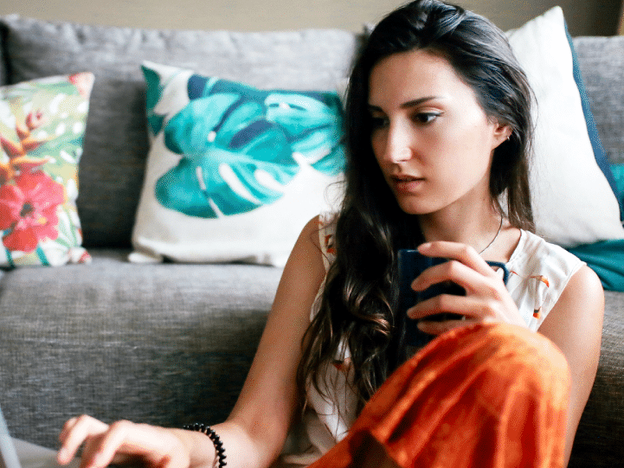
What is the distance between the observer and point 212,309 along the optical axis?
127 centimetres

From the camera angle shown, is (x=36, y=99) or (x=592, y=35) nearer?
(x=36, y=99)

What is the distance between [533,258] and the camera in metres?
1.10

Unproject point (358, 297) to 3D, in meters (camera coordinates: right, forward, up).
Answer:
(0.06, 1.07, -0.09)

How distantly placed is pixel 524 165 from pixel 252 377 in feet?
1.71

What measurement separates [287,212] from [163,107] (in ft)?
1.26

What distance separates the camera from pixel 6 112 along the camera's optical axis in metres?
1.65

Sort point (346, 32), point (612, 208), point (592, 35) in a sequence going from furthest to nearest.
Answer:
point (592, 35), point (346, 32), point (612, 208)

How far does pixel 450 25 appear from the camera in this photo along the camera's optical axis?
1.07 meters

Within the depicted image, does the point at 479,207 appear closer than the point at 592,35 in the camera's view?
Yes

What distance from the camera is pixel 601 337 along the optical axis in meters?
1.11

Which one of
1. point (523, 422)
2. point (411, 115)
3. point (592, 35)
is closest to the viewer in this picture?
point (523, 422)

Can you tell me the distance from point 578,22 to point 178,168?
5.55ft

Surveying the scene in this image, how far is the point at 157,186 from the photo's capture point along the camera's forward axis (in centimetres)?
166

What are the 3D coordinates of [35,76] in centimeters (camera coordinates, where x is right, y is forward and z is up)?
(-70, 183, 40)

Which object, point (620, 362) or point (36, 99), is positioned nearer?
point (620, 362)

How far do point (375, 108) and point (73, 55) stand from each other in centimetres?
104

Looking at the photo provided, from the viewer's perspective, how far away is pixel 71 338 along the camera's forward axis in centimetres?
117

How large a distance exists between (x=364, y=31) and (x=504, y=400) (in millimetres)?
1573

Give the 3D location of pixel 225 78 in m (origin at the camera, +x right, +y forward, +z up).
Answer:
(-0.22, 1.85, 0.39)

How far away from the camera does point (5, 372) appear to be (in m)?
1.14

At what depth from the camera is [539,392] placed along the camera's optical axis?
25.4 inches

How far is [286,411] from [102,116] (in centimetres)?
107
